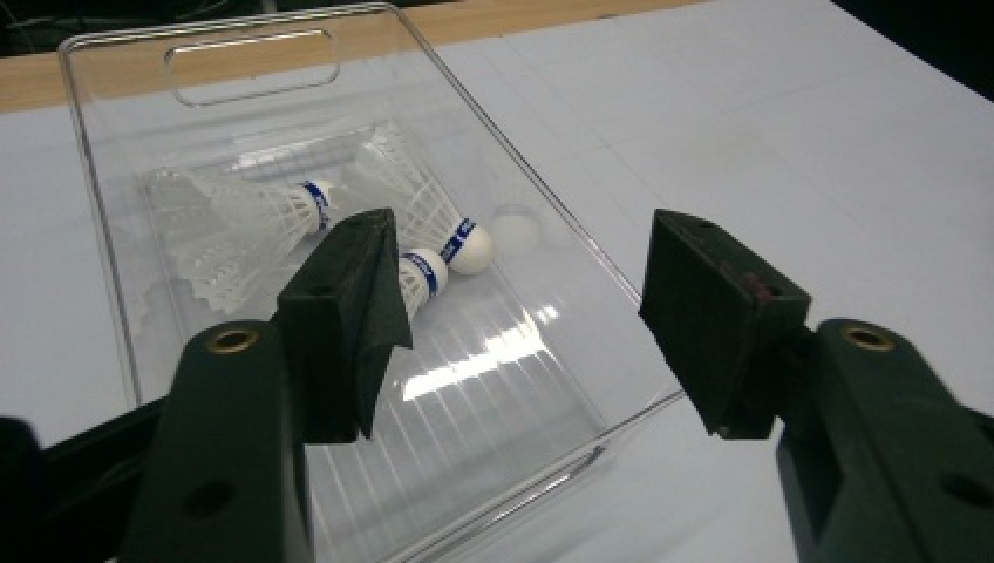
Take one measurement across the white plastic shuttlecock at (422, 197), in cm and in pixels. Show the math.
Physical size: about 7.1 cm
Endpoints: (354, 160), (486, 233)
Size in the image = sqrt((486 - 354)^2 + (233 - 160)^2) = 151 px
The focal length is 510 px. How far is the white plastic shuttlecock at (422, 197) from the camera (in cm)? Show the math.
Distance = focal length * physical size / size in the image = 510 * 7.1 / 151 = 24.0 cm
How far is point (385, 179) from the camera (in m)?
0.235
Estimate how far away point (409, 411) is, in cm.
22.2
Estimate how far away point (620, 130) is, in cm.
37.2
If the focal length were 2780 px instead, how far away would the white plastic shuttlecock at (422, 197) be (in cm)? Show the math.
Distance = focal length * physical size / size in the image = 2780 * 7.1 / 151 = 130.7 cm
